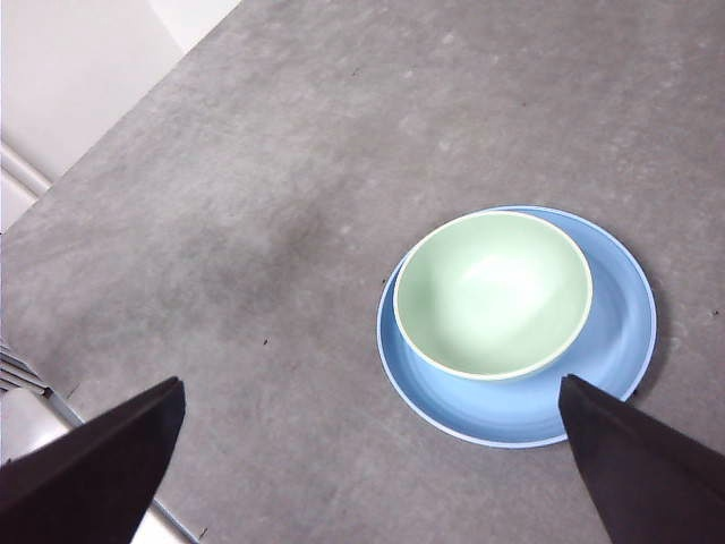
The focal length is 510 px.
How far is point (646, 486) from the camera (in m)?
0.089
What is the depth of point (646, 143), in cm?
46.1
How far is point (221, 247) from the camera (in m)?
0.563
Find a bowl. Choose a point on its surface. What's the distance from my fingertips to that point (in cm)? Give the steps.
Where the fingertips would meet: pixel (375, 393), depth ~ 12.3 cm
Bowl: pixel (493, 292), depth ~ 42.5 cm
Ahead = object depth - fingertip depth = 42.5 - 12.3 = 30.2 cm
Right of the fingertips ~ 10.0 cm
Down from the fingertips ~ -1.1 cm
Straight-line distance = sqrt(ahead**2 + right**2 + down**2) = sqrt(30.2**2 + 10.0**2 + (-1.1)**2) = 31.8 cm
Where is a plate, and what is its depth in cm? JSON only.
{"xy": [628, 330], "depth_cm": 36.8}
